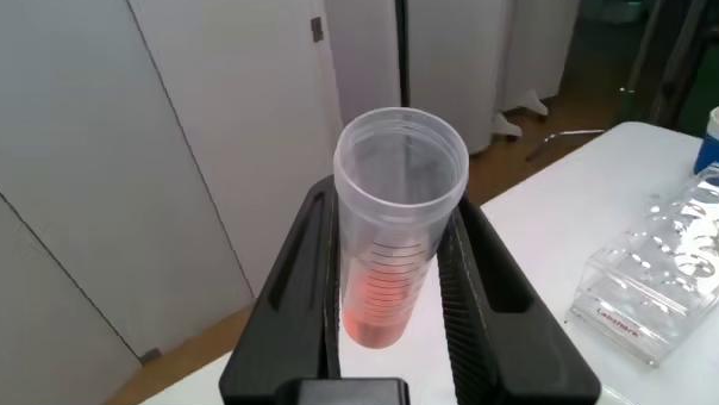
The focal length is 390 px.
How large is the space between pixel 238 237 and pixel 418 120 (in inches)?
44.78

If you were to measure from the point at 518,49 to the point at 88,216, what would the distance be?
1.97 m

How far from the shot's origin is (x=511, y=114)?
216.3 cm

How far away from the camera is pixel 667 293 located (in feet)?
1.07

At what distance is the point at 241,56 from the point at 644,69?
1.68 meters

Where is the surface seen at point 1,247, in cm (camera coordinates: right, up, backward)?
(-79.7, -10.0, -82.3)

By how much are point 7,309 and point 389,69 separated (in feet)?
3.60

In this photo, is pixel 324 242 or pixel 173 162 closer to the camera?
pixel 324 242

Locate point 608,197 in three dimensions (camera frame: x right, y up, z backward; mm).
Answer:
(333, 7, -521)

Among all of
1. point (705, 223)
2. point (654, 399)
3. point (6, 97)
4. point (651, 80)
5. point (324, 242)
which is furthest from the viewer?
point (651, 80)

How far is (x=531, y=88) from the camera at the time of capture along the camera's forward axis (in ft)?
6.94

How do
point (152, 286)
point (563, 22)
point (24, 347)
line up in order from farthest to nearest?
1. point (563, 22)
2. point (152, 286)
3. point (24, 347)

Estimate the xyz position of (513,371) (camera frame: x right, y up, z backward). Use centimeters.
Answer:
(2.7, -2.9, -6.7)

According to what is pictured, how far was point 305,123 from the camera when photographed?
2.887 ft

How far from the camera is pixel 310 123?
0.88 m

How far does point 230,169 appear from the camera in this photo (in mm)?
1025

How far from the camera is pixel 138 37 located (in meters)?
0.83

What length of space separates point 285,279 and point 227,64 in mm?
855

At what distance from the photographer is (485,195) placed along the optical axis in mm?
1649

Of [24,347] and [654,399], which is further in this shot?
[24,347]

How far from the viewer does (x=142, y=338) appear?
1.14 metres

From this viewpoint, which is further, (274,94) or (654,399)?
(274,94)

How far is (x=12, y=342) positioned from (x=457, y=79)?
5.452ft
